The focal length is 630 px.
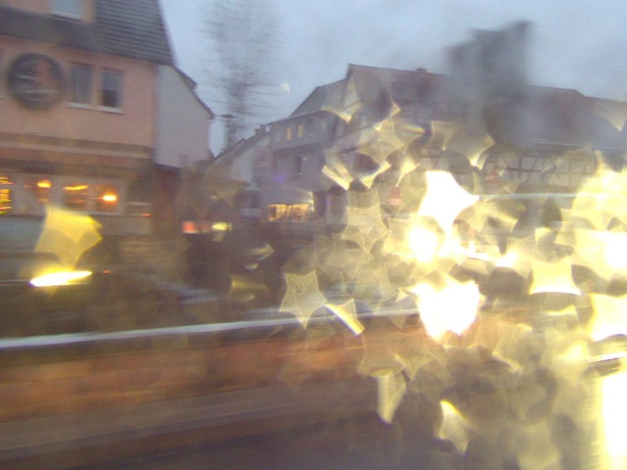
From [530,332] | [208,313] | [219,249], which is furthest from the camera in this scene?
[530,332]

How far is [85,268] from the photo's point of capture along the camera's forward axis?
17.6 feet

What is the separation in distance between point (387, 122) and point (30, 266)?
105 feet

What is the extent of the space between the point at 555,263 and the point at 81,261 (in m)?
8.17

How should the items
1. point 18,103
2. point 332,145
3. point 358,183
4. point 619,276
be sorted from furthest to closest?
point 332,145, point 358,183, point 18,103, point 619,276

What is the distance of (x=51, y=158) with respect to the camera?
802 inches

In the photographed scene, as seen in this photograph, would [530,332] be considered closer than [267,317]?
No

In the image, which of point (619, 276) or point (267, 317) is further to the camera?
point (619, 276)

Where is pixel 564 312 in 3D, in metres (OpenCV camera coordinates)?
(4.14, 1.23, 10.14)

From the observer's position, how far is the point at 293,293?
776 centimetres

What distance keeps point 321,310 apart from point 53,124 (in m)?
16.3

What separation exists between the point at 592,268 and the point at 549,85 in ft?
121

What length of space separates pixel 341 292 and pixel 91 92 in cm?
1538

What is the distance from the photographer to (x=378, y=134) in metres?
34.7

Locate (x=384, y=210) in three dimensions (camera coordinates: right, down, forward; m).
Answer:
(3.75, -1.22, 32.37)

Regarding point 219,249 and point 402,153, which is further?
point 402,153

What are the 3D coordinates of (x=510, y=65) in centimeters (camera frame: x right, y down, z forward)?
(277, -228, 855)

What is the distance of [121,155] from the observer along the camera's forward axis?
20.6 metres

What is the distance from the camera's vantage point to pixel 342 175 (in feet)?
132

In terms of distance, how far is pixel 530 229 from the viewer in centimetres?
1150

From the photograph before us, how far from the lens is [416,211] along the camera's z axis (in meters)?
30.4

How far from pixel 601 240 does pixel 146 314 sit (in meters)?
7.23

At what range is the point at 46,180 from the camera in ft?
68.6
